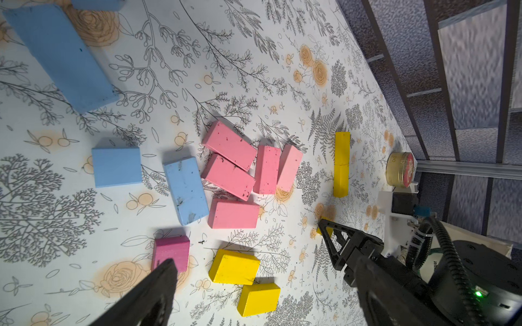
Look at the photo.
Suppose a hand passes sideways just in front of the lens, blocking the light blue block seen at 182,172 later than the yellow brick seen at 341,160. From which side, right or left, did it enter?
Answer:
Right
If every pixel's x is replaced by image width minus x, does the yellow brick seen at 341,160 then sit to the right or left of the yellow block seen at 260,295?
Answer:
Left
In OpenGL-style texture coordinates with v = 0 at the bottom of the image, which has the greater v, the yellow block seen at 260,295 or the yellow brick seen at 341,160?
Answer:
The yellow brick
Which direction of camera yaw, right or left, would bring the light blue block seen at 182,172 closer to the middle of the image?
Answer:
Left
